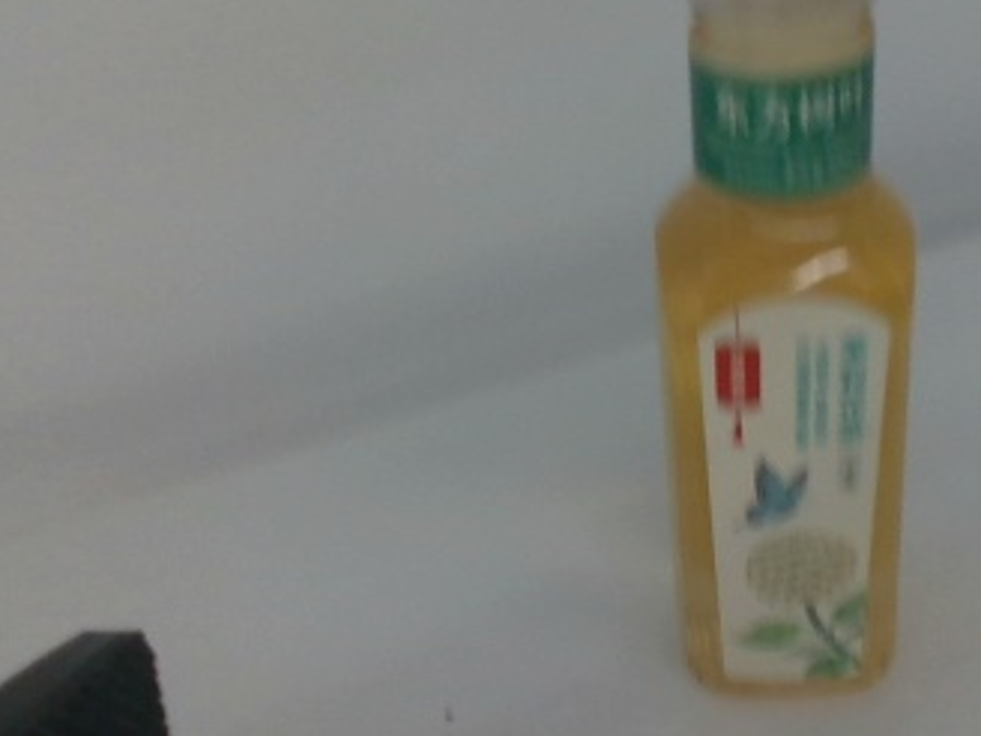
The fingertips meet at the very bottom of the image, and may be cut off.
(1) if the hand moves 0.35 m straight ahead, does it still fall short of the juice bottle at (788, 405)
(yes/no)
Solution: no
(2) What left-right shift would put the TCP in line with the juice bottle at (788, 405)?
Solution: right: 0.031 m
